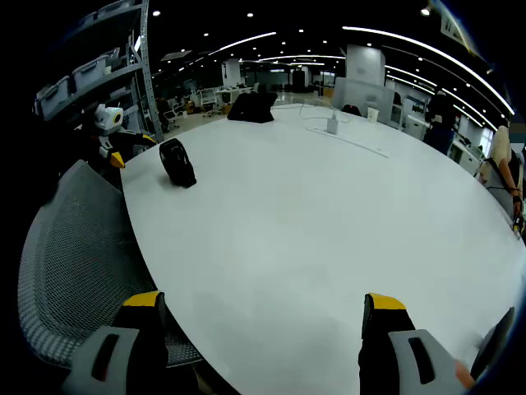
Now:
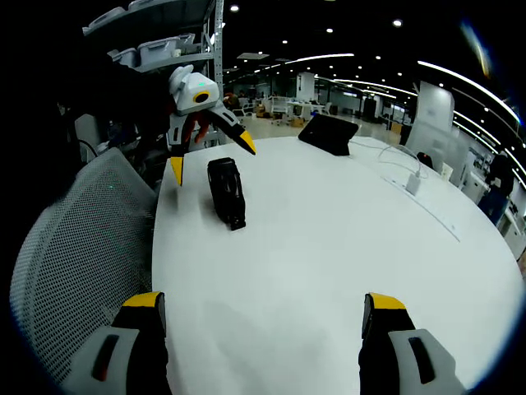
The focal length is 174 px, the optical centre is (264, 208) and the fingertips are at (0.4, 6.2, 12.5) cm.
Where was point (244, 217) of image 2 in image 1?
[194, 177]
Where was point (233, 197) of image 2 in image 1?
[183, 164]
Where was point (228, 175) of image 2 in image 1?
[176, 148]
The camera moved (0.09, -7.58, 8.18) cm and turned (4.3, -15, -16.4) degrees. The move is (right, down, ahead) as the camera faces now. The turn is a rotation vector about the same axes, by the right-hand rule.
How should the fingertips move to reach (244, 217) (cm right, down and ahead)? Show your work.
Match in image 1: (194, 177)
Lens distortion: too large to triangulate
Depth by eye ≈ 26.4 cm
Right of the camera = (x − centre x) × depth ÷ focal length = (244 − 264) × 26.4 ÷ 174 = -3.0 cm
Down from the camera = (y − centre y) × depth ÷ focal length = (217 − 208) × 26.4 ÷ 174 = 1.4 cm
Offset = (right, down, depth) − fingertips = (-3.0, 1.4, 26.4) − (0.4, 6.2, 12.5) = (-3.4, -4.8, 13.9) cm
Between the fingers? no
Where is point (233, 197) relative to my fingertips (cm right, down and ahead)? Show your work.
Match in image 1: (183, 164)
Lens distortion: too large to triangulate
Depth by eye ≈ 25.2 cm
Right of the camera = (x − centre x) × depth ÷ focal length = (233 − 264) × 25.2 ÷ 174 = -4.5 cm
Down from the camera = (y − centre y) × depth ÷ focal length = (197 − 208) × 25.2 ÷ 174 = -1.6 cm
Offset = (right, down, depth) − fingertips = (-4.5, -1.6, 25.2) − (0.4, 6.2, 12.5) = (-4.9, -7.8, 12.7) cm
Between the fingers? no
